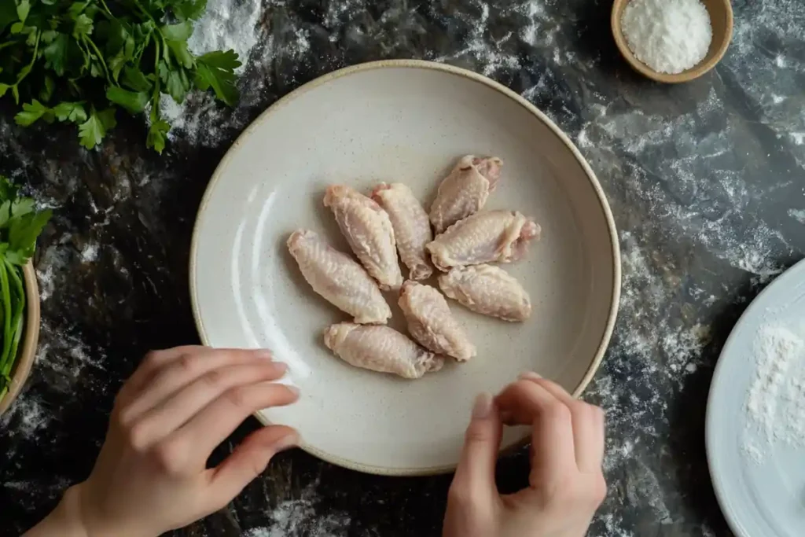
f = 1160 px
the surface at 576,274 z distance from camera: 77.5 cm
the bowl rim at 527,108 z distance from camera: 75.7 cm
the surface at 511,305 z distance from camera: 76.3 cm
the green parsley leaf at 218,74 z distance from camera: 77.0 cm
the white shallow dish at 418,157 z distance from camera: 78.9 cm
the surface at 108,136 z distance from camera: 79.9 cm
